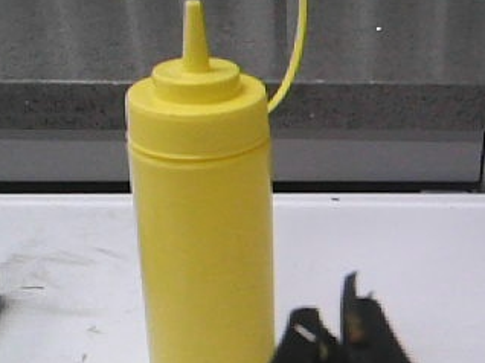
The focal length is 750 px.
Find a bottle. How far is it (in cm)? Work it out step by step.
Pixel: (197, 113)
Opposite edges: (130, 169), (271, 186)
Size in the image = sqrt((271 - 130)^2 + (186 - 169)^2) = 142 px
Physical size ≈ 6.1 cm
Depth = focal length * physical size / size in the image = 750 * 6.1 / 142 = 32.2 cm
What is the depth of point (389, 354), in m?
0.095
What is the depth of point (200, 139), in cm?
31.1
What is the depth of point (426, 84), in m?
0.568
